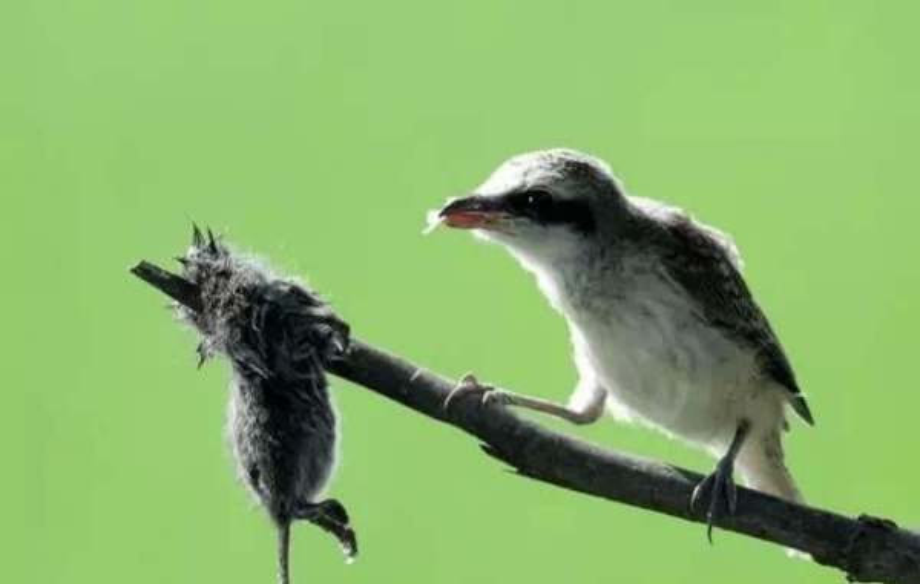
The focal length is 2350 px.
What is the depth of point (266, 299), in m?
0.504
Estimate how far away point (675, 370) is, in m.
0.625
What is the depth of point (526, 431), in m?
0.531
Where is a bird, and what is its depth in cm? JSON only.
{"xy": [644, 318], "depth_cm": 62.2}
